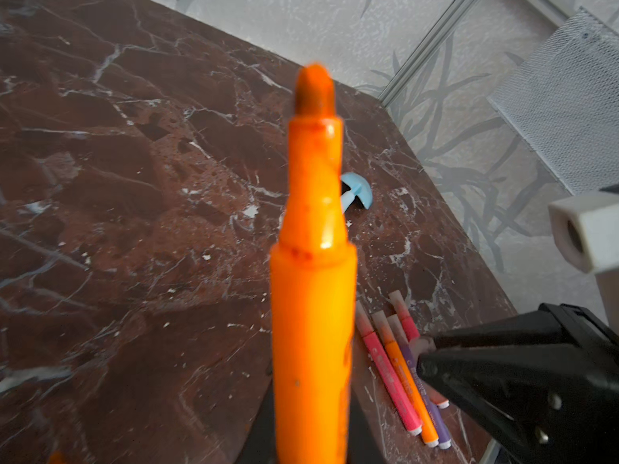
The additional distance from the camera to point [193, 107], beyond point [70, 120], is 9.7 cm.
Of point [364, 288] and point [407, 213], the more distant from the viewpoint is point [407, 213].
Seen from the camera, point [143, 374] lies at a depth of 18.5 cm.
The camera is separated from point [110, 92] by 28.6 cm.
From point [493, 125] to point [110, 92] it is 77.3 cm.
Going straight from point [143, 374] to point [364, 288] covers 24.9 cm.
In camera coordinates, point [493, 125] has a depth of 65.5 cm.
